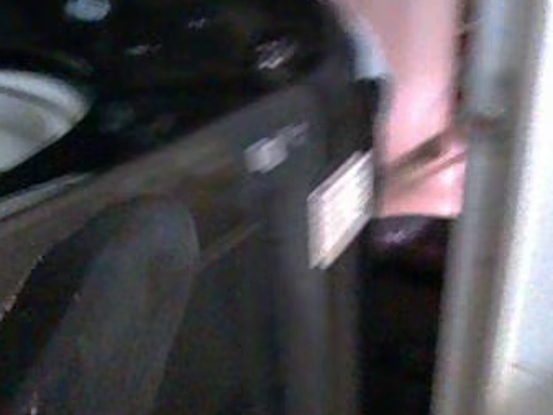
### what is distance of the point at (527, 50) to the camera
Roughly 0.389 metres

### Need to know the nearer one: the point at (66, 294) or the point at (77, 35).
The point at (66, 294)

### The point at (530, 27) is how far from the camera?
Roughly 0.382 metres

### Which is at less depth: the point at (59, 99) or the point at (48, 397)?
The point at (48, 397)

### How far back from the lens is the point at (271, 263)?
Roughly 0.331 metres

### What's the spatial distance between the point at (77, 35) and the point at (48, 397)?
Roughly 0.494 metres

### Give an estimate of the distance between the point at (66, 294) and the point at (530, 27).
Roughly 0.372 metres

